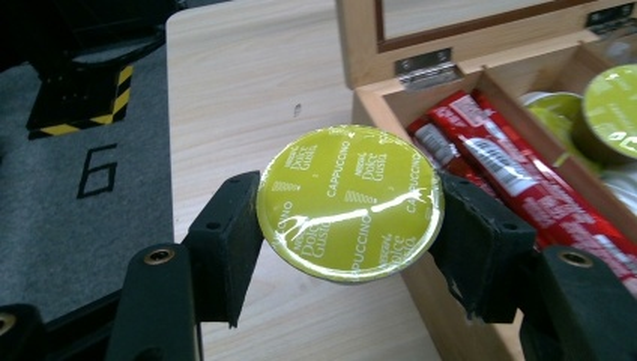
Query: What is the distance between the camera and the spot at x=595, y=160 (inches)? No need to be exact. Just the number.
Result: 7
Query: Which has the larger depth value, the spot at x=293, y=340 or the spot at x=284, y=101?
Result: spot at x=284, y=101
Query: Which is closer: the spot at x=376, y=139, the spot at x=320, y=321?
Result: spot at x=376, y=139
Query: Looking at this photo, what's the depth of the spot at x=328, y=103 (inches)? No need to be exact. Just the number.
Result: 12
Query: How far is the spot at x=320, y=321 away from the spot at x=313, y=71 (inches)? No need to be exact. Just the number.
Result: 9
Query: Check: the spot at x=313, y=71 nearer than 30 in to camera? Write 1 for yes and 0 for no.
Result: 1
